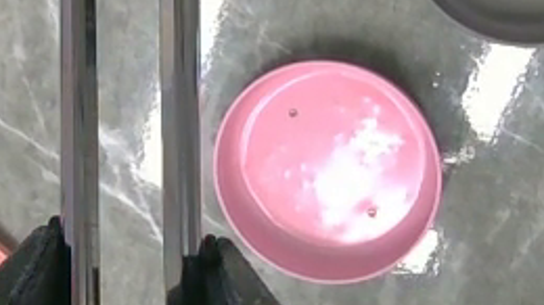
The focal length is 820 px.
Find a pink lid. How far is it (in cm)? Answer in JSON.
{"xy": [327, 166], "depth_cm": 41.7}
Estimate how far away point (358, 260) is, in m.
0.41
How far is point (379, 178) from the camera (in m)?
0.41
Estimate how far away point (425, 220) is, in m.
0.39
